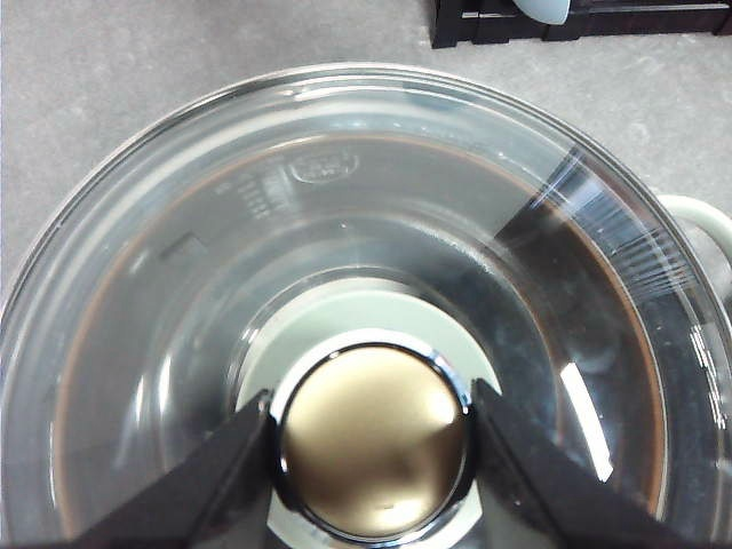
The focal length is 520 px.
Which is nearer in depth, the spot at (94, 512) or the spot at (220, 528)?
The spot at (220, 528).
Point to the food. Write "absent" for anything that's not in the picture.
absent
Say which is nearer to the lens: the spot at (277, 333) or the spot at (443, 133).
The spot at (277, 333).
what depth is the lid knob at
Write "absent" for anything that's not in the picture.
Around 0.10 m.
